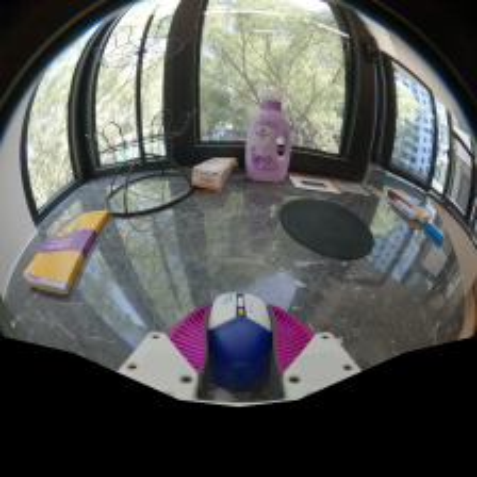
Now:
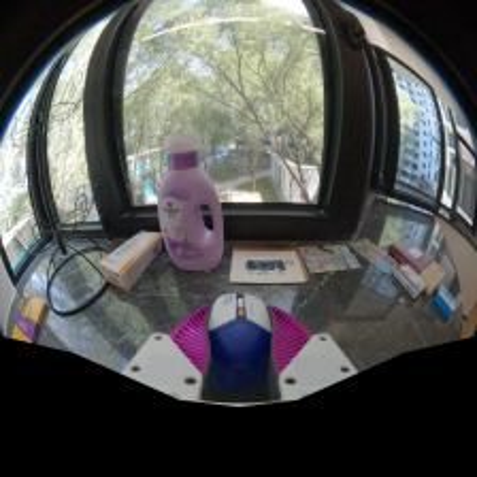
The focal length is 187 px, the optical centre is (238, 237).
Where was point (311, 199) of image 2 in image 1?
[335, 151]
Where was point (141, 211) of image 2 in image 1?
[211, 144]
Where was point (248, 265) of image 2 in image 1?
[302, 182]
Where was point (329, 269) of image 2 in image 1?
[352, 191]
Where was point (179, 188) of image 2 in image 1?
[272, 120]
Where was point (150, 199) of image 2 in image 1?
[218, 137]
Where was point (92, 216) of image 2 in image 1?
[152, 151]
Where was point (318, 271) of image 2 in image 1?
[346, 190]
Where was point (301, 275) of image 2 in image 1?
[336, 190]
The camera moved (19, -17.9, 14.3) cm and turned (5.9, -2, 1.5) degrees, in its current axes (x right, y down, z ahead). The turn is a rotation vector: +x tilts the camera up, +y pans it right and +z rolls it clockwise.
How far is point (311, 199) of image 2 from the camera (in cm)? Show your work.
In image 1: (335, 151)
Lens distortion: too large to triangulate
Depth by eye ≈ 46.8 cm
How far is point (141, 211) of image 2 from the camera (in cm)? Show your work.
In image 1: (211, 144)
Lens distortion: too large to triangulate
Depth by eye ≈ 45.2 cm
